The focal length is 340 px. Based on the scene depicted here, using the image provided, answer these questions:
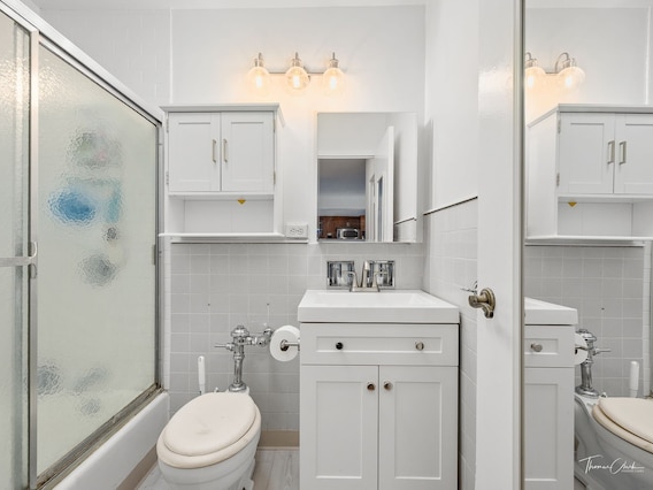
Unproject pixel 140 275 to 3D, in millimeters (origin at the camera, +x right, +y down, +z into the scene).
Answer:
(-977, 160, 1752)

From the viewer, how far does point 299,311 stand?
4.49ft

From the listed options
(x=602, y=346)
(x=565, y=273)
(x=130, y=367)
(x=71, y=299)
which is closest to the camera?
(x=602, y=346)

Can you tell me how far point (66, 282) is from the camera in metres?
1.25

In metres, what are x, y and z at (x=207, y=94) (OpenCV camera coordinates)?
(-0.68, -0.86, 1.92)

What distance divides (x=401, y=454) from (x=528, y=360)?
0.92 m

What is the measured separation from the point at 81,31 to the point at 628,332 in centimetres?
270

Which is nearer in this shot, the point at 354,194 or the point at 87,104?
the point at 87,104

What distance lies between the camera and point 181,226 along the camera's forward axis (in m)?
1.88

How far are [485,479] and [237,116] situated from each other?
174 centimetres

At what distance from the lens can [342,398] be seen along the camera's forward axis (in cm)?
134

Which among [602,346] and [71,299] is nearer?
[602,346]

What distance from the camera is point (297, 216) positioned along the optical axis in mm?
1938

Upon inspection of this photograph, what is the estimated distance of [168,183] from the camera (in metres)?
1.74

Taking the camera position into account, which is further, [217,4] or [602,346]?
[217,4]

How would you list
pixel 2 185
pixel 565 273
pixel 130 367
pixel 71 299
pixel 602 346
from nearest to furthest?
pixel 602 346 < pixel 565 273 < pixel 2 185 < pixel 71 299 < pixel 130 367

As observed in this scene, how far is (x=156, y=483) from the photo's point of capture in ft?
5.23

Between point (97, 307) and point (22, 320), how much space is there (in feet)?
1.21

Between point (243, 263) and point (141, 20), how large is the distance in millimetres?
1519

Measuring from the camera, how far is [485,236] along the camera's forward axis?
2.67ft

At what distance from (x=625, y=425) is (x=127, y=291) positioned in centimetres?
182

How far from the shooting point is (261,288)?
6.25 feet

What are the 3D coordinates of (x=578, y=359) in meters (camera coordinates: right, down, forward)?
(0.38, 0.17, 0.52)
